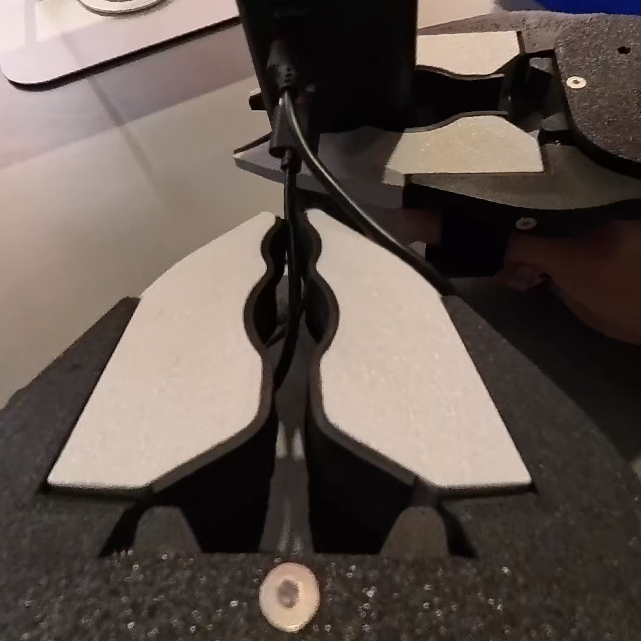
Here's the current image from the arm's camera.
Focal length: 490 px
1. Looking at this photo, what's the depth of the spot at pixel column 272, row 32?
The spot at pixel column 272, row 32 sits about 13.0 cm away.
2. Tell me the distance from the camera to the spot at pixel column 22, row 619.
The camera is 5.0 cm from the spot at pixel column 22, row 619.
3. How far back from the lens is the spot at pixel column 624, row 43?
15.9 cm, roughly.
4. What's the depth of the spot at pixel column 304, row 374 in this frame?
Estimated at 24.2 cm.
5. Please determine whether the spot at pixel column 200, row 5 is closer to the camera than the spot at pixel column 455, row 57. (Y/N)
N
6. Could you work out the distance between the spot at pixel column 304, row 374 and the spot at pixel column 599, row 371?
roughly 13.8 cm
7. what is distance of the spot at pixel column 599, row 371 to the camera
Somewhere near 24.3 cm.
